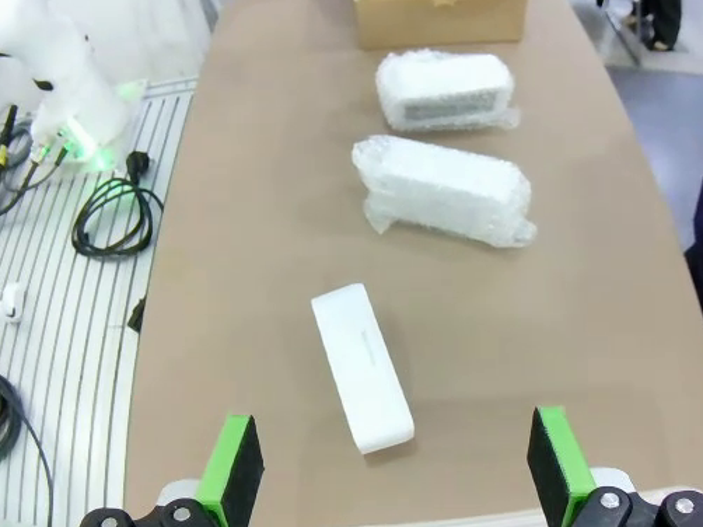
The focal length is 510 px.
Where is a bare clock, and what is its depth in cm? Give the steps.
Location: (360, 367)
Edge pixels: (336, 289), (389, 447)
Size in the image = √((389 − 336)² + (447 − 289)²) = 167 px
Real size ≈ 13.9 cm
Depth = focal length × real size / size in the image = 510 × 13.9 / 167 = 42.4 cm
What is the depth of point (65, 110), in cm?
71.0
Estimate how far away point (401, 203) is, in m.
0.509
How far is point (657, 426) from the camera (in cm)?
42.6
